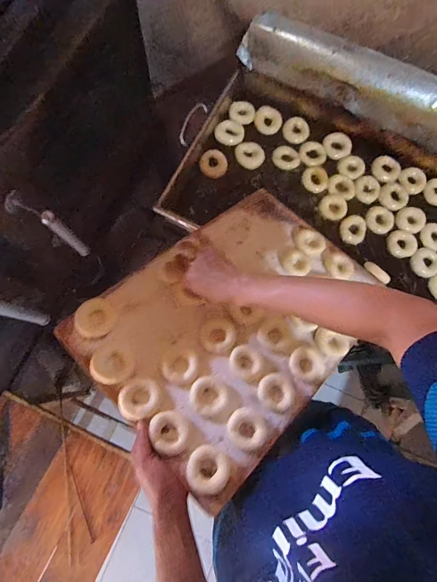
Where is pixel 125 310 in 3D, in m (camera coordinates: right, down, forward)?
(-0.178, 0.037, 0.625)

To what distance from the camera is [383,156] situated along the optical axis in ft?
2.991

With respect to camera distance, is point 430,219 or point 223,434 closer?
point 223,434

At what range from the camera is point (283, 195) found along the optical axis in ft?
2.894

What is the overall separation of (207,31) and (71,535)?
1379mm

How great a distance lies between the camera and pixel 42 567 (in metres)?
0.778

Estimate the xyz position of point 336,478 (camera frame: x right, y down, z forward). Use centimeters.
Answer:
(12.8, 20.5, 35.8)

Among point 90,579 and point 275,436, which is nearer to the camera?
point 275,436

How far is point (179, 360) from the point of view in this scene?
0.596m

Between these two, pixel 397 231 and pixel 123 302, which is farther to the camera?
pixel 397 231

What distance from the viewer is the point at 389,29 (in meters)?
0.750

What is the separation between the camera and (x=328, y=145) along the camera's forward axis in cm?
92.2

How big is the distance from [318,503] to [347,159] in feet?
2.718

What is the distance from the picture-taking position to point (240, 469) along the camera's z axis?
0.540 metres

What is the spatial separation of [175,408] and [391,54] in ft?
3.107

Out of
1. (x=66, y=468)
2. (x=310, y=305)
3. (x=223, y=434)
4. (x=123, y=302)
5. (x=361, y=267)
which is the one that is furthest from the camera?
(x=66, y=468)

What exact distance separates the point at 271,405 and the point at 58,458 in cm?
61.5

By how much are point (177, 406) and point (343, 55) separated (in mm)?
919

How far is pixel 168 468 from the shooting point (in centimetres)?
51.0

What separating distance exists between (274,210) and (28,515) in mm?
975

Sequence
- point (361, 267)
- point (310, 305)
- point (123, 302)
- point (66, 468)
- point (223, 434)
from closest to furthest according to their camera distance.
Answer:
point (310, 305)
point (223, 434)
point (123, 302)
point (361, 267)
point (66, 468)

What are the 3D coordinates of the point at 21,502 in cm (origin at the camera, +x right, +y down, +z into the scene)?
(-49.2, 53.0, 81.9)

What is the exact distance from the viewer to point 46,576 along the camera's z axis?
30.31 inches
